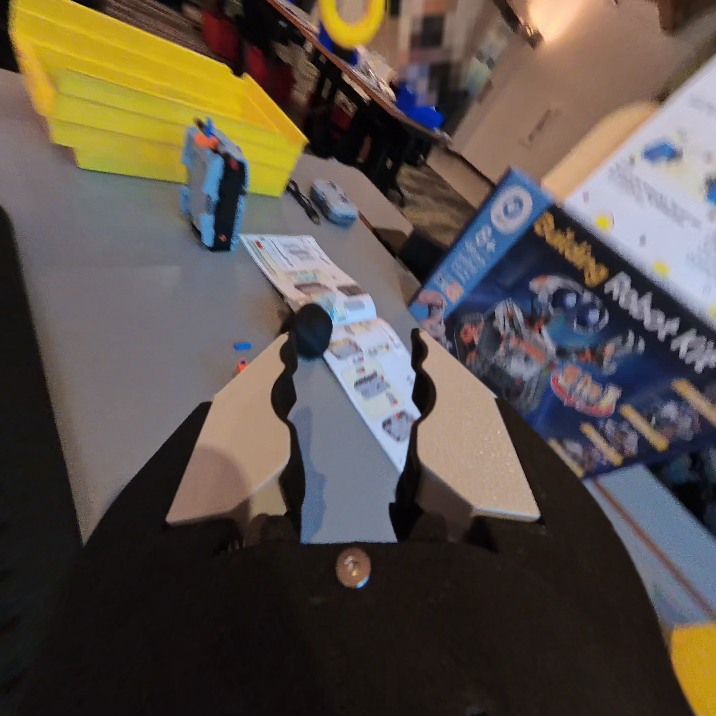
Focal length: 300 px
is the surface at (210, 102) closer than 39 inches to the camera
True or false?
True

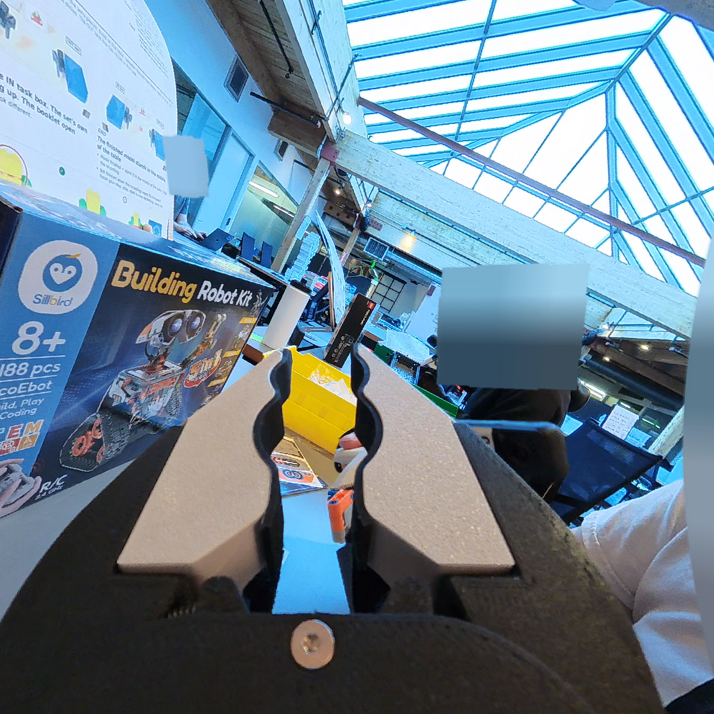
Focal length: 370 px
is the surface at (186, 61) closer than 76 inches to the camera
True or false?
False

